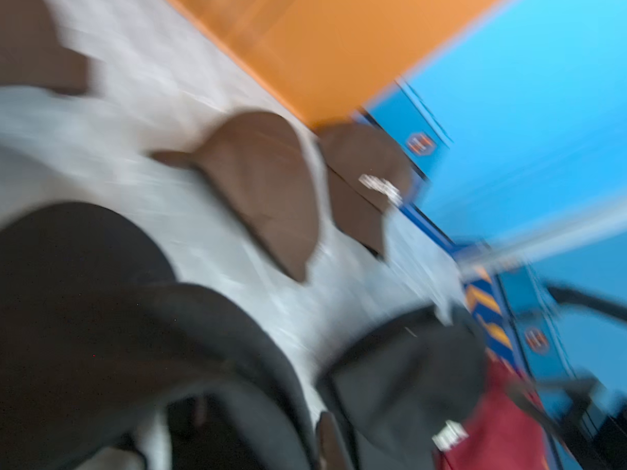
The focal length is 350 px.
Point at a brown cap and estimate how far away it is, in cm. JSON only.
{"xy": [368, 162], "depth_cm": 56.3}
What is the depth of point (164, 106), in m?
0.351
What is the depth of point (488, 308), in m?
0.906
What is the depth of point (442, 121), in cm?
59.8
